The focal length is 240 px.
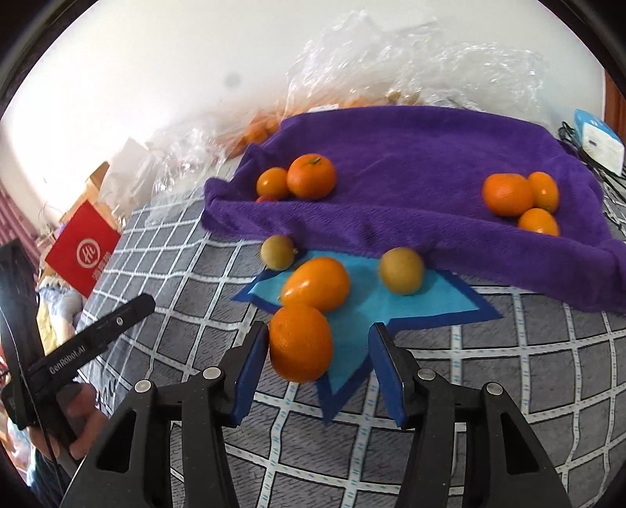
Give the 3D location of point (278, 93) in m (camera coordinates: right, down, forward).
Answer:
(-0.076, -0.332, 0.373)

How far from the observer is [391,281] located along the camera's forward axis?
126 millimetres

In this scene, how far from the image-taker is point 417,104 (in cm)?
23.8

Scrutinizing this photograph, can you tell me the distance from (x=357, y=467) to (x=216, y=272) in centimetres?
17.6

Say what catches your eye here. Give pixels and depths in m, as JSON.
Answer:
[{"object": "oval kumquat", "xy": [315, 284], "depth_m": 0.127}, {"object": "blue star-shaped mat", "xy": [376, 309], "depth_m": 0.136}, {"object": "tangerine", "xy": [300, 342], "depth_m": 0.097}, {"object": "purple towel", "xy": [411, 156], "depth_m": 0.210}]

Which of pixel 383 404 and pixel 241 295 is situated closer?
pixel 383 404

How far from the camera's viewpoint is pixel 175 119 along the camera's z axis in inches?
17.57

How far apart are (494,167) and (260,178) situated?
0.747ft

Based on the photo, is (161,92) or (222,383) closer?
(222,383)

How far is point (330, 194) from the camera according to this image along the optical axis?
204mm

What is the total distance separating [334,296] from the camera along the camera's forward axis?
0.419ft

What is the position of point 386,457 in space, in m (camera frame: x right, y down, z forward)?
(0.032, 0.088, 0.082)

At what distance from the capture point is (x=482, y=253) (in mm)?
112

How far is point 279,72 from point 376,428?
0.512 meters

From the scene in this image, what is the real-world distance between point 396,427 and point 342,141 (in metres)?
0.290

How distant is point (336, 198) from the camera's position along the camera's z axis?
199 millimetres

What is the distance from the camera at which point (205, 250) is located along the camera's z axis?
0.211m

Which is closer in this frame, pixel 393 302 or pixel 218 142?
pixel 393 302
